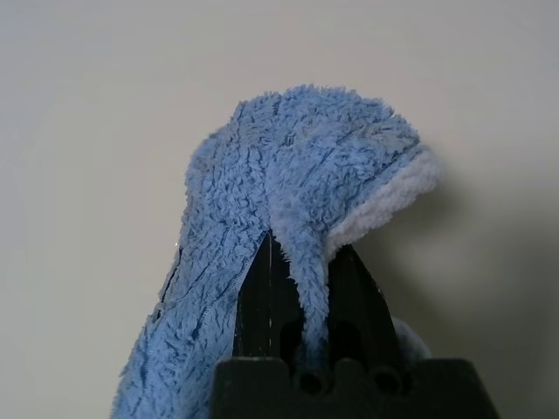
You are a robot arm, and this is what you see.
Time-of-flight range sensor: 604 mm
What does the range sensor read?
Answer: The range sensor reads 604 mm.
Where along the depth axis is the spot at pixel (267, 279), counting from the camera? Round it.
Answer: ~4 in
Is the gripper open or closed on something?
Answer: The gripper is closed on something, with its fingers pinching it.
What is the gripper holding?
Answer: A fluffy blue cloth
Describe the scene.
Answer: A black gripper at the bottom of the view is pinching a fluffy blue cloth with a whitish edge. Behind it is a plain, pale surface with a soft shadow on the right.
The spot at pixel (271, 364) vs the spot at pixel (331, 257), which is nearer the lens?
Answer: The spot at pixel (271, 364)
